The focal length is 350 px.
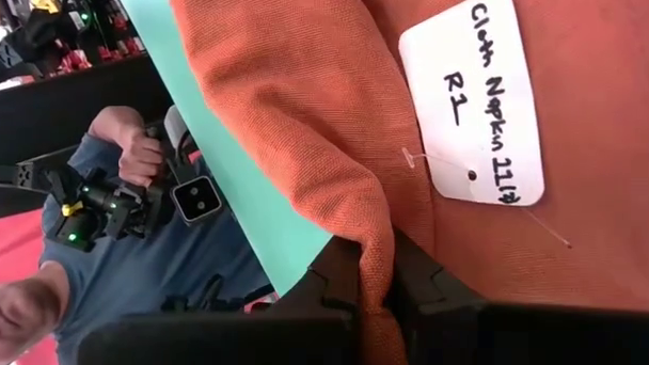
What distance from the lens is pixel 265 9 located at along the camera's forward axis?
0.109 metres

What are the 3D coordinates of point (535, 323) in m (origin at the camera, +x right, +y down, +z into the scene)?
(0.022, 0.014, 0.035)

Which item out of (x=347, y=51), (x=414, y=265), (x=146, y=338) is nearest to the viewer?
(x=146, y=338)

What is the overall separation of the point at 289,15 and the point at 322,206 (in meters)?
0.062

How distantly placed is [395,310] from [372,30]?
8.0 centimetres

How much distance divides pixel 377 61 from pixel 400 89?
0.011 metres

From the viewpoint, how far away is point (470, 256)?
10.4 centimetres

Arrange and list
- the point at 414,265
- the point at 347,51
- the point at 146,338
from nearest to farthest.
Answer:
the point at 146,338 → the point at 414,265 → the point at 347,51

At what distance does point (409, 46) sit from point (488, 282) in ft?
0.241

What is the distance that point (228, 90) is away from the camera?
0.357 feet

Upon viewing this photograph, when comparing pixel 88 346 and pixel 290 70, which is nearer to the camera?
pixel 88 346

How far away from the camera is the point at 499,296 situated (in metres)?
0.101

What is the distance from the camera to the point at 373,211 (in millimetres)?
86

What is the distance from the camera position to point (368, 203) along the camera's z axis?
0.286ft

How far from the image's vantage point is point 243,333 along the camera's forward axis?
0.034 meters

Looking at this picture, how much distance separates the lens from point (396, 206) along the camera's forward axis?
0.106 meters

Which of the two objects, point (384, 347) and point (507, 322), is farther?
point (384, 347)

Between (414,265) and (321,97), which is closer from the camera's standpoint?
(414,265)

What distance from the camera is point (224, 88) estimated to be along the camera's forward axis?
109mm

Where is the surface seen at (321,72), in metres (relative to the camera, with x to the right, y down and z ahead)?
(-0.001, -0.035, 0.108)

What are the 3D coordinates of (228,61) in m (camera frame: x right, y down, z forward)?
(-0.030, -0.038, 0.109)

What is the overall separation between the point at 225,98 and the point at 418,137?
61mm

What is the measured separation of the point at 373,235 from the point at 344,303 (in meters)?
0.025
